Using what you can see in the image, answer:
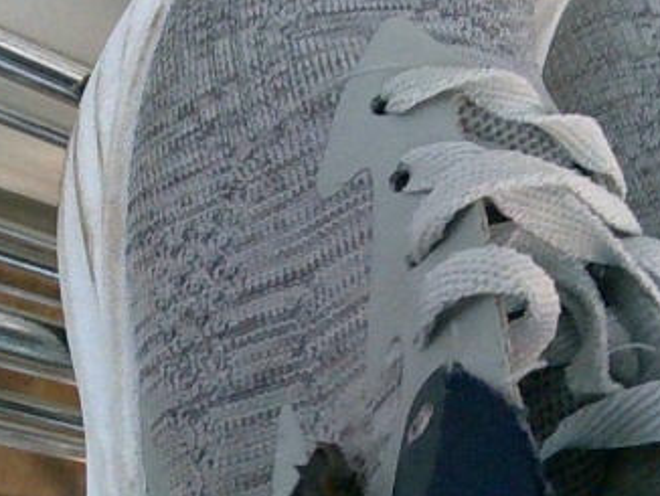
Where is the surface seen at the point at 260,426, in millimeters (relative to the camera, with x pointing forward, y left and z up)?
(102, 9, -23)

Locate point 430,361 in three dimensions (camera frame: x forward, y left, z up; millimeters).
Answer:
(81, -10, -11)

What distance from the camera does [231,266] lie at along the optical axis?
0.376 ft

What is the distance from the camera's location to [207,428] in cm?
10.6

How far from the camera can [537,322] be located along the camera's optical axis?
3.24 inches

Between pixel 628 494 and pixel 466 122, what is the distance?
0.165 feet

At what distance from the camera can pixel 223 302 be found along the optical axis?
0.370ft

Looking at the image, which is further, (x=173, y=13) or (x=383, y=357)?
(x=173, y=13)

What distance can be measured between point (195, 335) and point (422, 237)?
3.8 cm

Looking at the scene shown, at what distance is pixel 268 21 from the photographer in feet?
0.45

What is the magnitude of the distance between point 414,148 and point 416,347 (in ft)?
0.10

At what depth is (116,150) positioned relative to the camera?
0.14 m

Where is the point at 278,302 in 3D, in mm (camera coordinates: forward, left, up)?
(108, 7, -7)

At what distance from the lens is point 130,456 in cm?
11.5

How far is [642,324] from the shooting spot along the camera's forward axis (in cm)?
9.8

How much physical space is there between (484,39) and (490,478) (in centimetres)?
9.5

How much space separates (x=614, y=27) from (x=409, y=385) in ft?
0.53

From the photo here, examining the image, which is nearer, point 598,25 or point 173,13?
point 173,13

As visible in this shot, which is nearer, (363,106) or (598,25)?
(363,106)

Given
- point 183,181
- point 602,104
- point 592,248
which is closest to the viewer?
point 592,248

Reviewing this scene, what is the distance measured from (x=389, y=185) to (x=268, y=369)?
0.03 meters

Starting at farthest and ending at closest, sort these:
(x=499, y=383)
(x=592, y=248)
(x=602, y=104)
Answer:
(x=602, y=104), (x=592, y=248), (x=499, y=383)

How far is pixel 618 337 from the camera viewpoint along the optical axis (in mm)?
98
